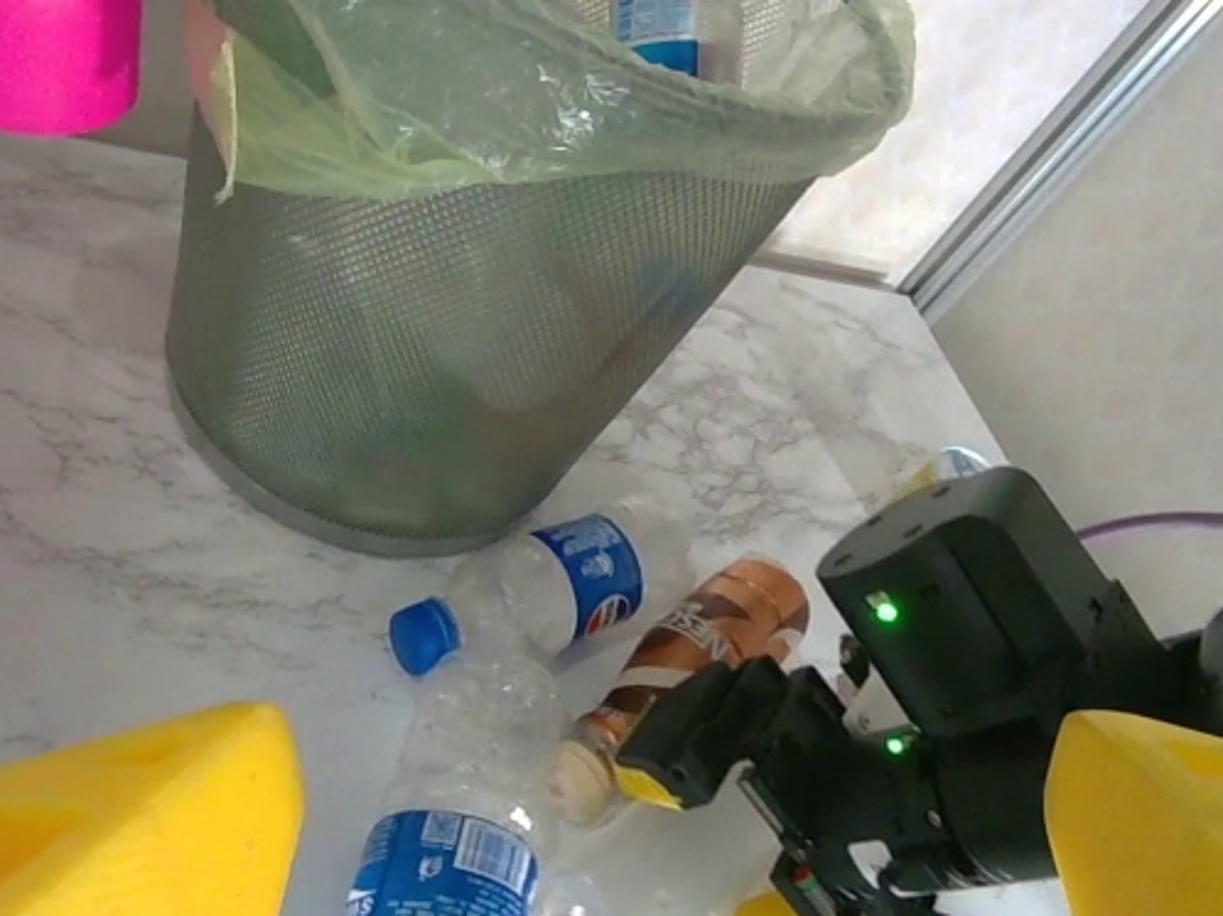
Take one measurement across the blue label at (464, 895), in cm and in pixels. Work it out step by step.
Real size ≈ 5.9 cm
Edges: (359, 872), (527, 909)
Size in pixels = √((527 − 359)² + (909 − 872)²) = 172 px
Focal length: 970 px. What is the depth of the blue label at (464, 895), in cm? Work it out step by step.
Depth = focal length × real size ÷ size in pixels = 970 × 5.9 ÷ 172 = 33.3 cm
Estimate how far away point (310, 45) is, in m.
0.271
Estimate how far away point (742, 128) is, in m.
0.280
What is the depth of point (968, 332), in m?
0.935
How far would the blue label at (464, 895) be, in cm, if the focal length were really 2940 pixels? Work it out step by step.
Depth = focal length × real size ÷ size in pixels = 2940 × 5.9 ÷ 172 = 100.8 cm
